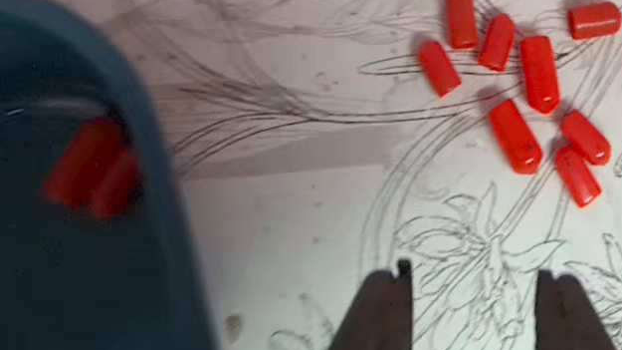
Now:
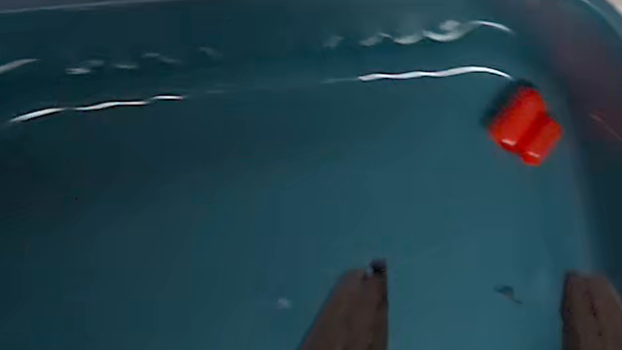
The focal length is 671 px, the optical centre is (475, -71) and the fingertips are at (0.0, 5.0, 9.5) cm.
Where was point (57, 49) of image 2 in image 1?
out of view
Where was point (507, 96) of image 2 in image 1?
[65, 140]
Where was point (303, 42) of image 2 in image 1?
out of view
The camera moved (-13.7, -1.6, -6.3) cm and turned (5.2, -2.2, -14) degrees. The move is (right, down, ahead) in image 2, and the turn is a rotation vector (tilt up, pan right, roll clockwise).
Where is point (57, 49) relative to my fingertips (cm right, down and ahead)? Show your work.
In image 1: out of view, so can't triangulate
Depth by eye ≈ 20.5 cm
Right of the camera ≈ -12.8 cm
Down from the camera ≈ 3.4 cm
Offset = (right, down, depth) − fingertips = (-12.8, 3.4, 20.5) − (0.0, 5.0, 9.5) = (-12.8, -1.6, 11.0) cm
Would closing now pinch that exact spot? no
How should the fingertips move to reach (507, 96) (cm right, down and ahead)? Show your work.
In image 1: (65, 140)
Lens distortion: small
With the camera's turn undone = (65, 140) rotated by (-5.2, 2.2, 14) degrees = (44, 98)
Shift in x = 44 − 507 = -463 px
Pixels from centre = 44 − 475 = -431 px
Depth = (focal length × move right − pixels from centre × move ahead) / shift = (671 × (-13.7) − (-431) × (-6.3)) / (-463) = (-9192.7 − 2715.3) / (-463) = -11908 / (-463) = 25.7 cm
Right of the camera ≈ 1.2 cm
Down from the camera ≈ 6.0 cm
Offset = (right, down, depth) − fingertips = (1.2, 6.0, 25.7) − (0.0, 5.0, 9.5) = (1.2, 1.0, 16.2) cm
Would closing now pinch that exact spot? no
